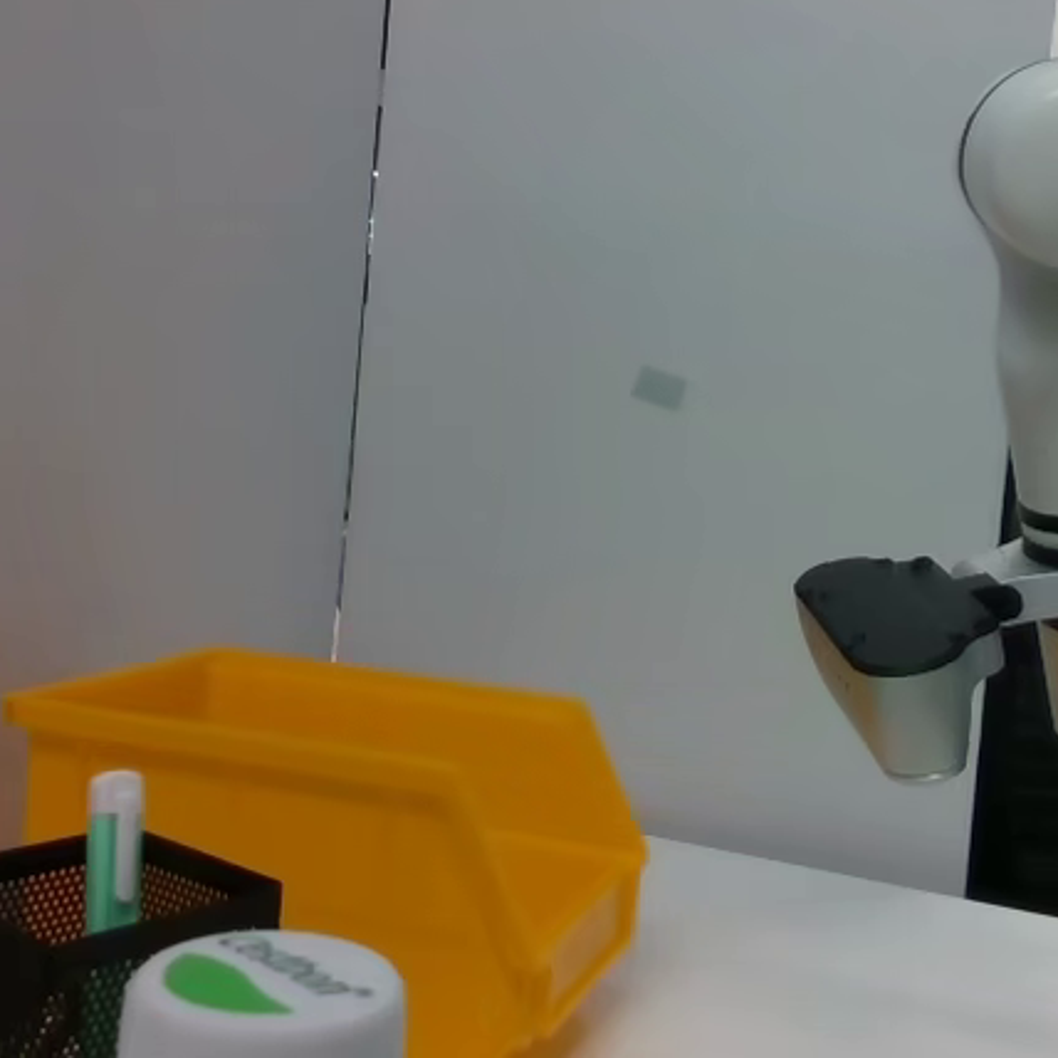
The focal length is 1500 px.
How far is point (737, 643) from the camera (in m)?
0.885
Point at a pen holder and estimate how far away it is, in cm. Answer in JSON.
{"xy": [13, 938], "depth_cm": 36.2}
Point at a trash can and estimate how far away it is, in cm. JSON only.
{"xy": [337, 789], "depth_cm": 52.4}
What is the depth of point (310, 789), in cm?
52.7
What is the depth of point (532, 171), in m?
0.918
